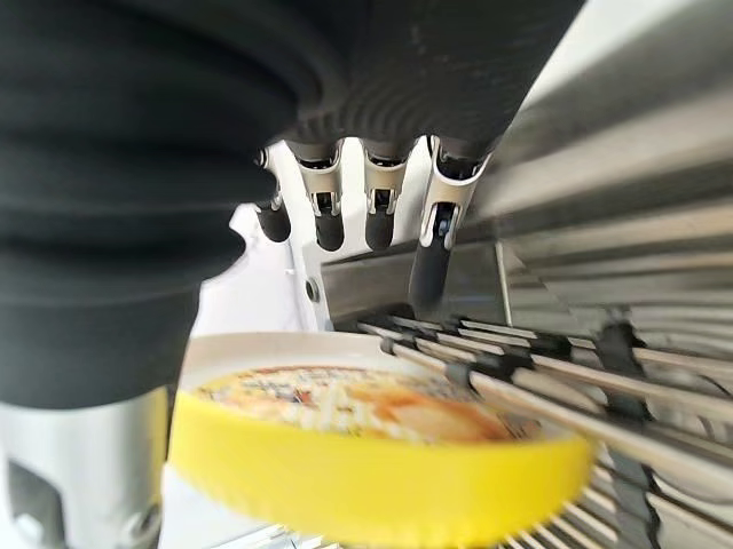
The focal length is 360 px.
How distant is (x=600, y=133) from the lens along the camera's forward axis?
4.37 inches

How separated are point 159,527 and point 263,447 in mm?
24

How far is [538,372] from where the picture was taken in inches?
4.84

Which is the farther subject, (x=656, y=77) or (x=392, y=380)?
(x=392, y=380)

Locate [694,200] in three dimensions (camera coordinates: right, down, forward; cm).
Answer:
(9.4, -2.6, 9.8)

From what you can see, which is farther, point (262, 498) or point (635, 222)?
point (635, 222)

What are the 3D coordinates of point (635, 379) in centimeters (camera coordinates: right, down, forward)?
(9.1, 2.7, 11.5)

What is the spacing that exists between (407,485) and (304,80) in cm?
7.9

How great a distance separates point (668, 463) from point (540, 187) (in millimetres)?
96

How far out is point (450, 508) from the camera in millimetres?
79

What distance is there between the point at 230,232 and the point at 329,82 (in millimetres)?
30

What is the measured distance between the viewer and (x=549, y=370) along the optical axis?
0.122m

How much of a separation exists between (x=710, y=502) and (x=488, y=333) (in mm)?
119

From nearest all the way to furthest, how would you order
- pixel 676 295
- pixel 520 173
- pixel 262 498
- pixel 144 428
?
pixel 144 428
pixel 262 498
pixel 676 295
pixel 520 173

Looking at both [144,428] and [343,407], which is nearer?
[144,428]

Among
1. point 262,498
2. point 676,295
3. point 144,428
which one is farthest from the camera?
point 676,295

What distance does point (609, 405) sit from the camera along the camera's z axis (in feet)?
0.364

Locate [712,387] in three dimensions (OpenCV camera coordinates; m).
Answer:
(0.110, 0.028, 0.108)

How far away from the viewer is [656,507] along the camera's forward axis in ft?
0.567

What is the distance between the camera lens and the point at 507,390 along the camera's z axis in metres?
0.116

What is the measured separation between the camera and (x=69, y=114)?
3.8cm

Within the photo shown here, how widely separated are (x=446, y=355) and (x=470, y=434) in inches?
1.68

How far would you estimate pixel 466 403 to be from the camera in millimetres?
132
